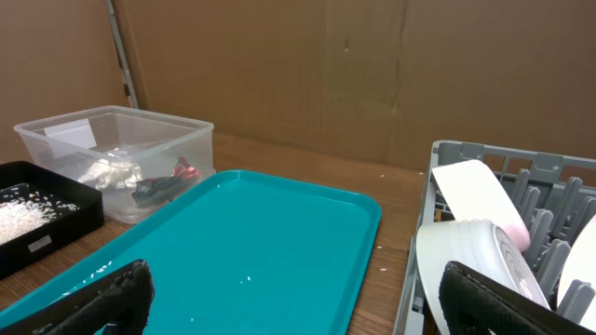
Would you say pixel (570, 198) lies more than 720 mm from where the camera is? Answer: nope
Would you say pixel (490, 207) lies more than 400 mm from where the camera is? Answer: nope
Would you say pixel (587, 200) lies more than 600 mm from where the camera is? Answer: nope
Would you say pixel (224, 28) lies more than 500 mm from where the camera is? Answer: yep
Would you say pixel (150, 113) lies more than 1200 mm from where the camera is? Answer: nope
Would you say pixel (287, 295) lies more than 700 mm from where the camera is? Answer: nope
